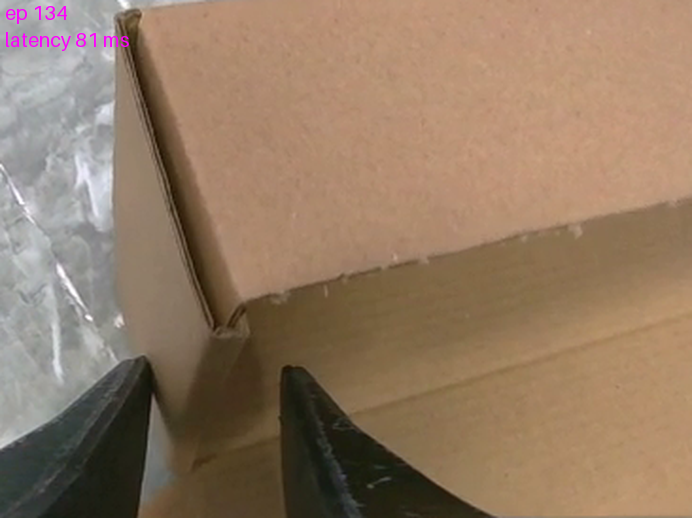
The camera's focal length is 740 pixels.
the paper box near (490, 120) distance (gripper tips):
74 mm
